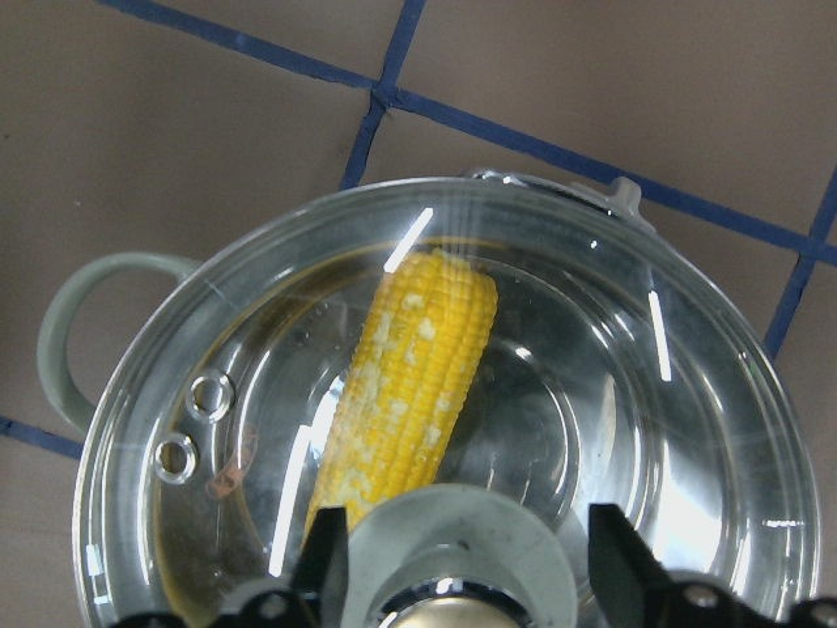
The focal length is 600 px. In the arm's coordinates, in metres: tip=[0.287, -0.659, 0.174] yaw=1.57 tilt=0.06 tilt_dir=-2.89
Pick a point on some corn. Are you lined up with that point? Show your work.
Corn: at (432, 314)
Where the gripper would land: (467, 537)
Gap right in the image ≈ -0.009 m
Gap up in the image ≈ 0.057 m
Image right, in the arm's axes = (cos(yaw), sin(yaw)) = (cos(1.57), sin(1.57)) = (0.001, 1.000)
Image up, in the arm's axes = (-sin(yaw), cos(yaw)) = (-1.000, 0.001)
Move = gap right * image right + gap up * image up = -0.009 * (0.001, 1.000) + 0.057 * (-1.000, 0.001) = (-0.057, -0.009) m
Goal = tip + move = (0.287, -0.659) + (-0.057, -0.009) = (0.230, -0.668) m
Length of the move = sqrt((-0.057)^2 + (-0.009)^2) = 0.058 m
Lined up (within 0.02 m)? 0.058 >= 0.02, so no
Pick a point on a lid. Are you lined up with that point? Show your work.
Lid: at (623, 389)
Where the gripper would land: (467, 537)
Gap right in the image ≈ 0.074 m
Gap up in the image ≈ 0.022 m
Image right, in the arm's axes = (cos(yaw), sin(yaw)) = (cos(1.57), sin(1.57)) = (0.001, 1.000)
Image up, in the arm's axes = (-sin(yaw), cos(yaw)) = (-1.000, 0.001)
Move = gap right * image right + gap up * image up = 0.074 * (0.001, 1.000) + 0.022 * (-1.000, 0.001) = (-0.022, 0.074) m
Goal = tip + move = (0.287, -0.659) + (-0.022, 0.074) = (0.265, -0.585) m
Length of the move = sqrt((-0.022)^2 + 0.074^2) = 0.077 m
Lined up (within 0.02 m)? 0.077 >= 0.02, so no
